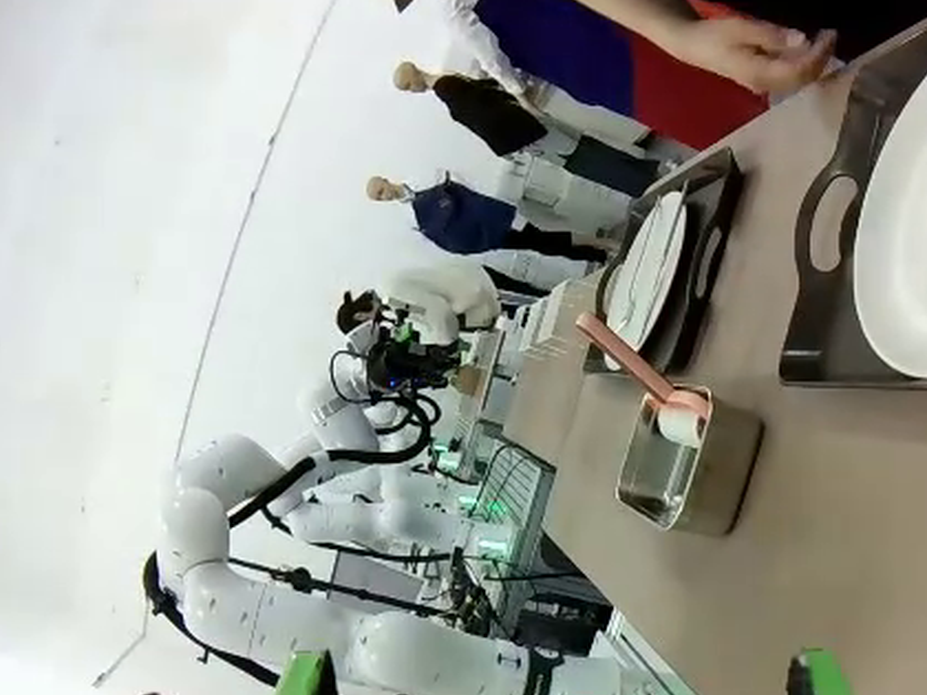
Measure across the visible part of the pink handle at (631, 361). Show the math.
True size ≈ 10.8 cm
Edge pixels: (580, 315), (670, 396)
Size in pixels = √((670 − 580)² + (396 − 315)²) = 121 px
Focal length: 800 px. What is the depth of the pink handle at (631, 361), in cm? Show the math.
Distance = focal length × true size / size in pixels = 800 × 10.8 / 121 = 71.4 cm
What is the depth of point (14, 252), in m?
4.167
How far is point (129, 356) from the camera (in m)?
4.469
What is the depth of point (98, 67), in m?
4.105
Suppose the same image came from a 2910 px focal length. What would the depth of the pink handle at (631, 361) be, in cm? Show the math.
Distance = focal length × true size / size in pixels = 2910 × 10.8 / 121 = 259.7 cm
